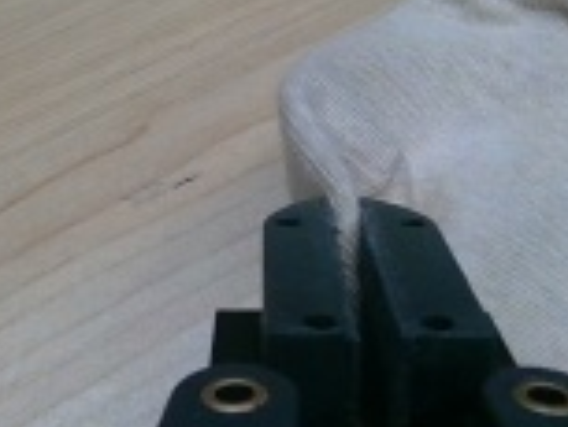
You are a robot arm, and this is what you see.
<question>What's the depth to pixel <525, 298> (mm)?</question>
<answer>around 116 mm</answer>
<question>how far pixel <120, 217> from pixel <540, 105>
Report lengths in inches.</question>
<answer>around 3.7 in</answer>
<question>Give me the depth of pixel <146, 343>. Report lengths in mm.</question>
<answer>around 165 mm</answer>
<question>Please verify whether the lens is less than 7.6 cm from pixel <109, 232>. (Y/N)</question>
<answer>N</answer>
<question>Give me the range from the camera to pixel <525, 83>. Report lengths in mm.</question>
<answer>around 157 mm</answer>
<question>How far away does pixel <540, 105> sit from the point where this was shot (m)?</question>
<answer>around 0.152 m</answer>
